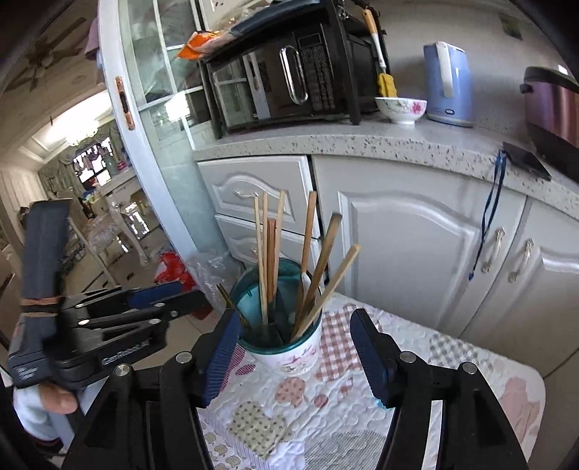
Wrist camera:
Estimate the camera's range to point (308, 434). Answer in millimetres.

~232 mm

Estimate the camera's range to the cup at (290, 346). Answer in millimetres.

~228 mm

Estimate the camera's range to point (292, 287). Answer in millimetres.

~308 mm

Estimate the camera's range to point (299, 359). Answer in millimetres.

~257 mm

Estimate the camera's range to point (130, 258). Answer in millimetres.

~1848 mm

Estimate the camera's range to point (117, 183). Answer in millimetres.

~1215 mm

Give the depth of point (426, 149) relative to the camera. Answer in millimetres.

~274 mm

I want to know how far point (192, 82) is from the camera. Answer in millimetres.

~595 mm

